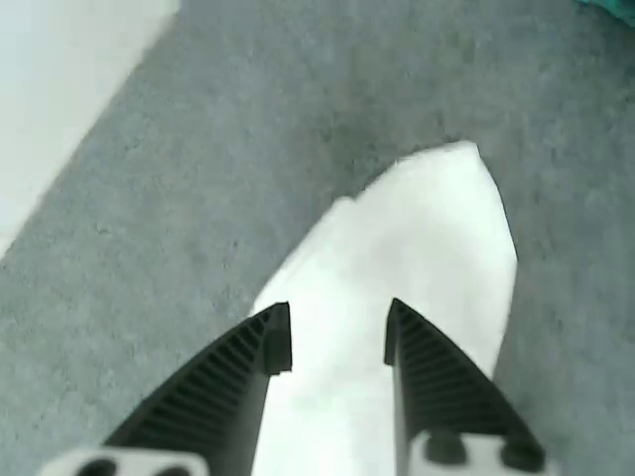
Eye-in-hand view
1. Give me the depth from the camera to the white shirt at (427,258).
The depth of the white shirt at (427,258) is 309 millimetres.
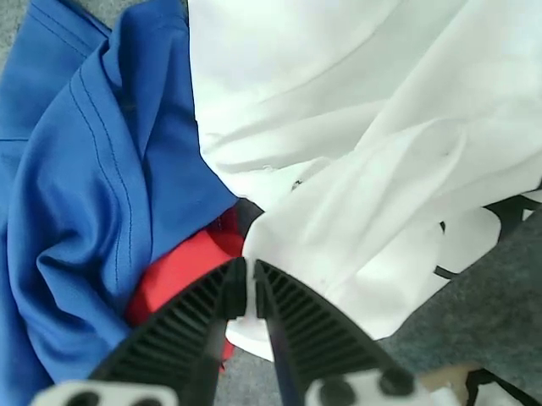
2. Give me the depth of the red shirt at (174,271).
The depth of the red shirt at (174,271) is 193 millimetres.
